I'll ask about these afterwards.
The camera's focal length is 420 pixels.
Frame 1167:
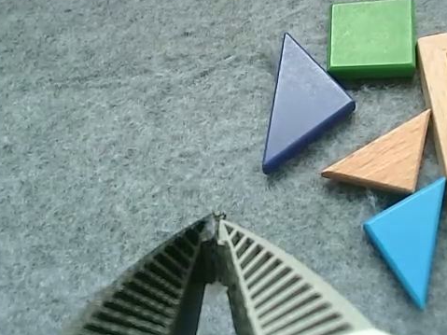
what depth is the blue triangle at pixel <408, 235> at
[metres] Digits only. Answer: 0.144
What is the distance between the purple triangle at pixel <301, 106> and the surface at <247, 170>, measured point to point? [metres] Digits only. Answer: 0.035
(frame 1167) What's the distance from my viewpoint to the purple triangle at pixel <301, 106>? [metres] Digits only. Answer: 0.171
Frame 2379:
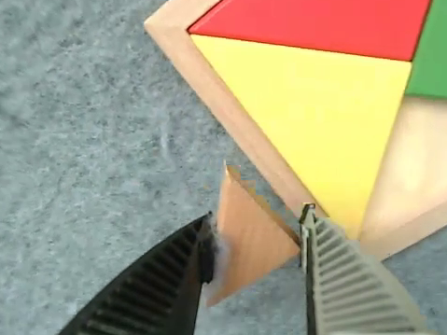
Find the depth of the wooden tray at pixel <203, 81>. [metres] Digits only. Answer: 0.131
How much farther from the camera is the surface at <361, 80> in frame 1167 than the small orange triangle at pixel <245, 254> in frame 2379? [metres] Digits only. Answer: 0.050
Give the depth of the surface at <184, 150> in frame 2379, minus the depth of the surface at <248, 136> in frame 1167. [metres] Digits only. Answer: -0.032
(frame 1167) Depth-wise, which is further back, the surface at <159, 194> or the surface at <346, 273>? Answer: surface at <159, 194>
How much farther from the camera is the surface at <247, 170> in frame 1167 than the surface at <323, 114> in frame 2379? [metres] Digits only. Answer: 0.046
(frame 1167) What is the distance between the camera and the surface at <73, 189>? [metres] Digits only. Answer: 0.201
